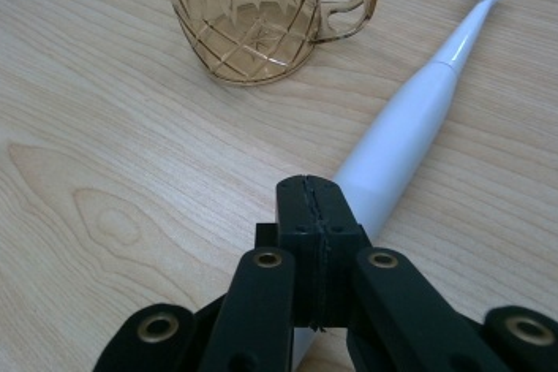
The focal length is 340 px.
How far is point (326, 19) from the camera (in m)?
0.183
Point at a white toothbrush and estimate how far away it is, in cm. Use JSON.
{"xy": [375, 173], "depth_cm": 11.7}
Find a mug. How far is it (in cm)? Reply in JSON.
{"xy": [255, 32], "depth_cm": 15.2}
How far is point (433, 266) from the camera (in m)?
0.126
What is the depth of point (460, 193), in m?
0.138
